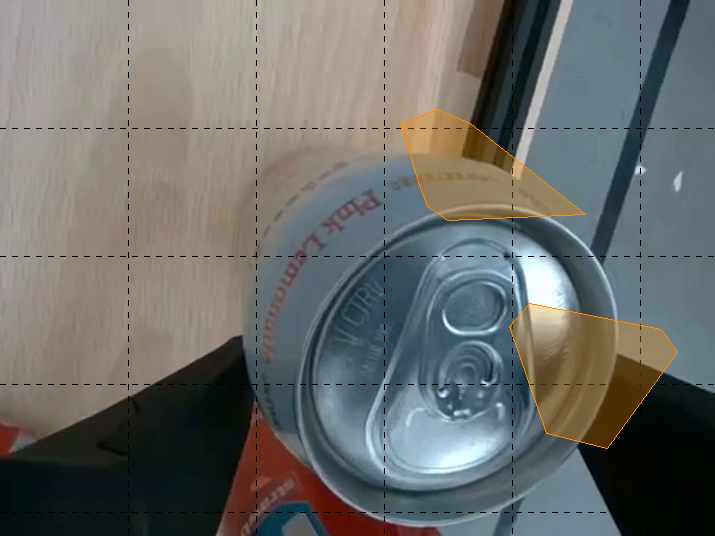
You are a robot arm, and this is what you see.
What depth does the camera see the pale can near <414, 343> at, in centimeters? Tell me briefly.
Around 7.6 centimetres.
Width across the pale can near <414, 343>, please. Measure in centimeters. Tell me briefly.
About 6.8 centimetres.
